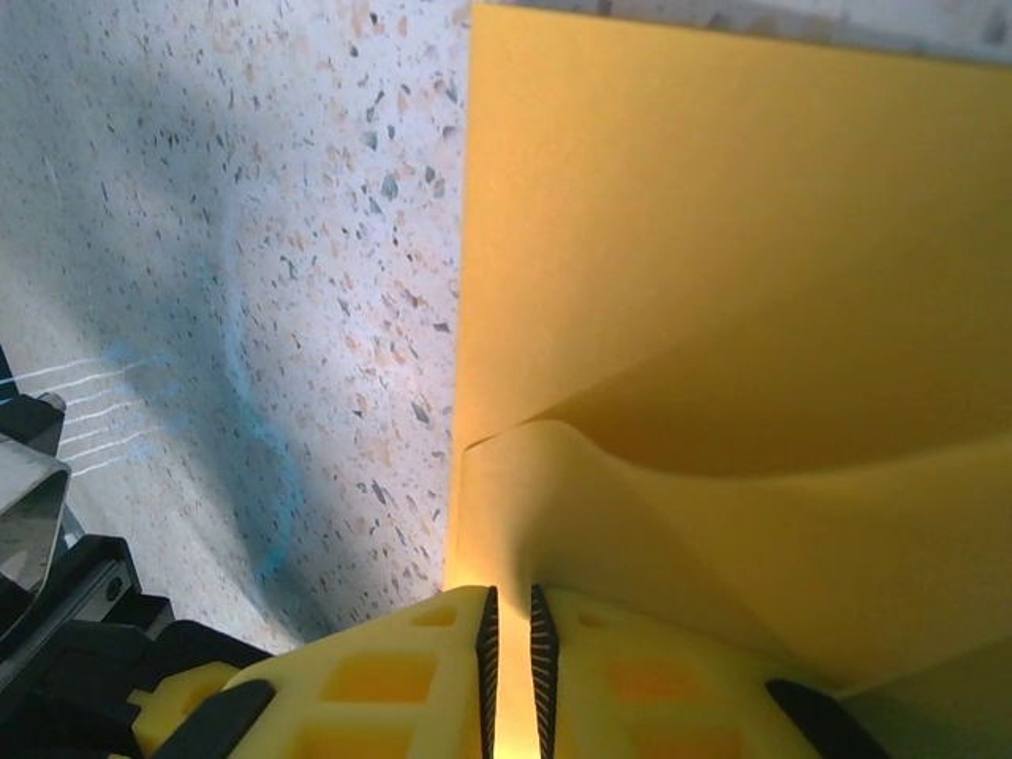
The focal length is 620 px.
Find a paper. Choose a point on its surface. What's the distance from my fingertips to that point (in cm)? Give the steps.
Where the fingertips would meet: pixel (517, 615), depth ≈ 9.3 cm
Paper: pixel (739, 241), depth ≈ 5.5 cm
Ahead = object depth − fingertip depth = 5.5 − 9.3 = -3.8 cm
Right of the fingertips ≈ 1.9 cm
Down from the fingertips ≈ -4.7 cm
Distance = √(ahead² + right² + down²) = √((-3.8)² + 1.9² + (-4.7)²) = 6.3 cm
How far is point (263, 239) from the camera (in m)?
0.120
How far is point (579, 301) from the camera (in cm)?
6.9
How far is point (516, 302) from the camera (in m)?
0.075
